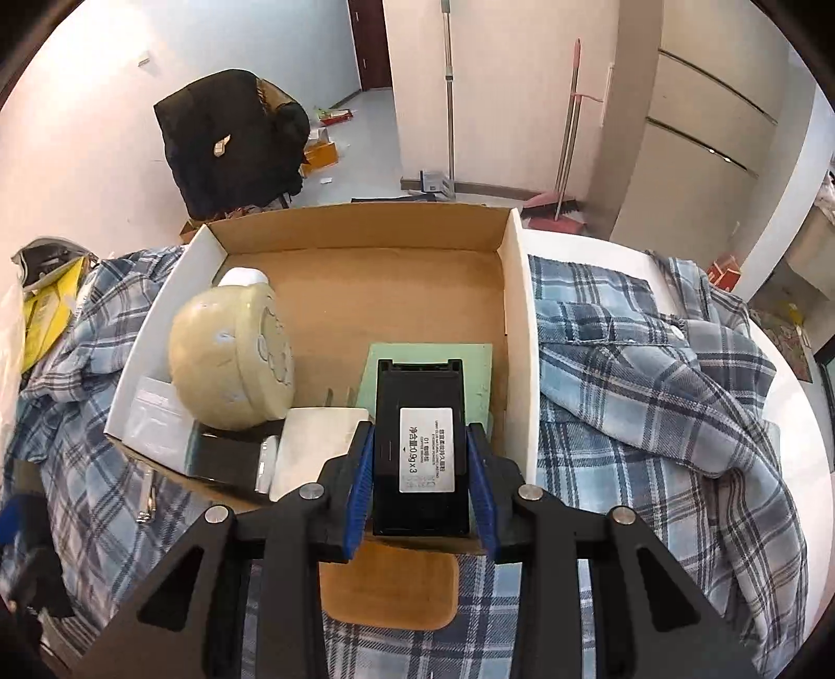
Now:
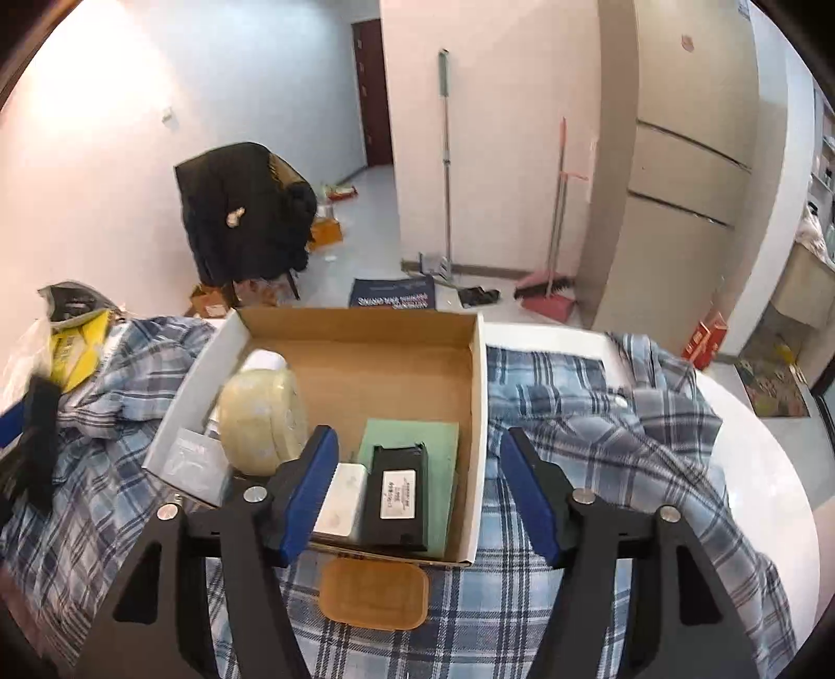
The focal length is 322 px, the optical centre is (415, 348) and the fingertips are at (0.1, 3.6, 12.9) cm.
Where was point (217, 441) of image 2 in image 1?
[175, 386]
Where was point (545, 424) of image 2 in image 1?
[597, 352]
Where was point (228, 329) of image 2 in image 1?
[197, 247]
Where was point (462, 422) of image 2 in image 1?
[495, 345]
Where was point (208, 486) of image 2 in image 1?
[174, 449]
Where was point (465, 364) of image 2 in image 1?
[494, 272]
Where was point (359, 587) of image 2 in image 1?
[367, 580]
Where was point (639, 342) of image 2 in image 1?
[685, 267]
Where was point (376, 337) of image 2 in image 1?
[380, 242]
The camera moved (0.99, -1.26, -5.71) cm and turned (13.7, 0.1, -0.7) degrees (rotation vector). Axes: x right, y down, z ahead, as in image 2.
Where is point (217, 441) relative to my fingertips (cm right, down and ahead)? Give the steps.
Same point in image 1: (175, 386)
Lens distortion: too large to triangulate
Depth ≈ 19.2 cm
Right of the camera ≈ -14.2 cm
Down from the camera ≈ 6.6 cm
Offset = (right, down, depth) - fingertips = (-14.2, 6.6, 19.2) - (0.1, 3.6, 12.9) = (-14.3, 3.0, 6.3) cm
If I closed now, would that point be between the fingertips? no
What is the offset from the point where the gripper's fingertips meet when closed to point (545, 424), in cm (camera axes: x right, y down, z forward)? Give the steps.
Same point in image 1: (597, 352)
Lens distortion: too large to triangulate
Depth ≈ 21.7 cm
Right of the camera ≈ 9.5 cm
Down from the camera ≈ 5.5 cm
Offset = (right, down, depth) - fingertips = (9.5, 5.5, 21.7) - (0.1, 3.6, 12.9) = (9.4, 1.9, 8.8) cm
If I closed now, would that point be between the fingertips? no
